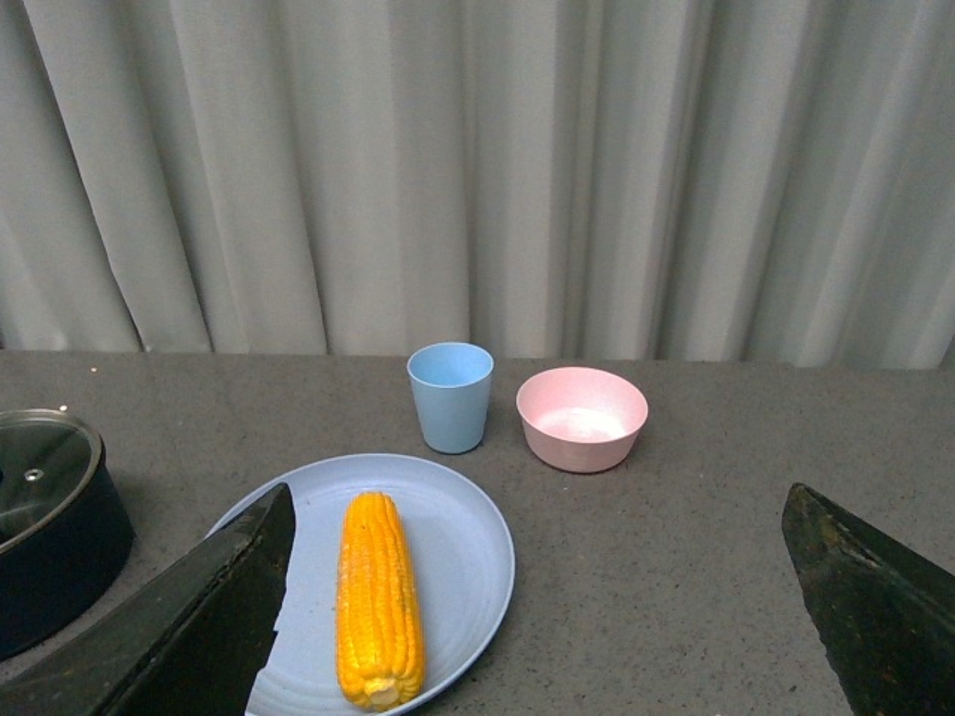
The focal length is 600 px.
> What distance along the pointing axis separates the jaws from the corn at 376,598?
The corn at 376,598 is 16.3 cm ahead.
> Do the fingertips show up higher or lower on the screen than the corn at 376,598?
The fingertips are higher in the frame.
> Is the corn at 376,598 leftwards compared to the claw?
yes
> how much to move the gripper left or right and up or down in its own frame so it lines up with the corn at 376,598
Shift 7.0 cm left and 23.2 cm down.
